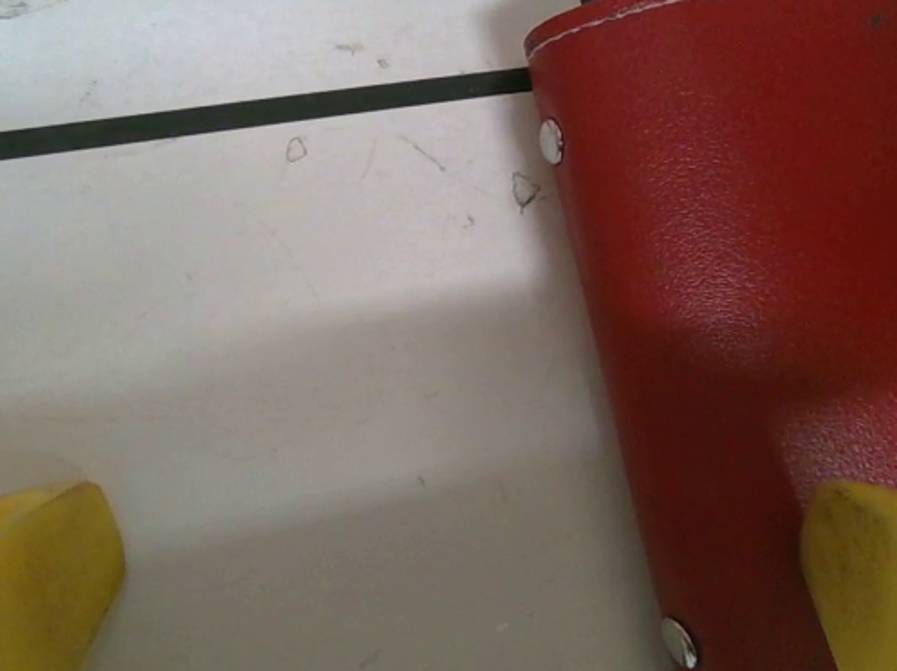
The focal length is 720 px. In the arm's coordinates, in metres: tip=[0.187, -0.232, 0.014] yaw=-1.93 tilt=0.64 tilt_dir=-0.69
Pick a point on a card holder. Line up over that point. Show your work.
Card holder: at (771, 269)
Where the gripper would land: (437, 501)
Error right in the picture ≈ 0.042 m
Error up in the picture ≈ 0.033 m
Picture right, in the arm's axes = (cos(yaw), sin(yaw)) = (cos(-1.93), sin(-1.93)) = (-0.352, -0.936)
Picture up, in the arm's axes = (-sin(yaw), cos(yaw)) = (0.936, -0.352)
Move = error right × picture right + error up × picture up = 0.042 × (-0.352, -0.936) + 0.033 × (0.936, -0.352) = (0.016, -0.051) m
New position = tip + move = (0.187, -0.232) + (0.016, -0.051) = (0.203, -0.283) m
Length of the move = √(0.016² + (-0.051)²) = 0.053 m
Lined up before the move (within 0.02 m)? 0.053 ≥ 0.02, so no
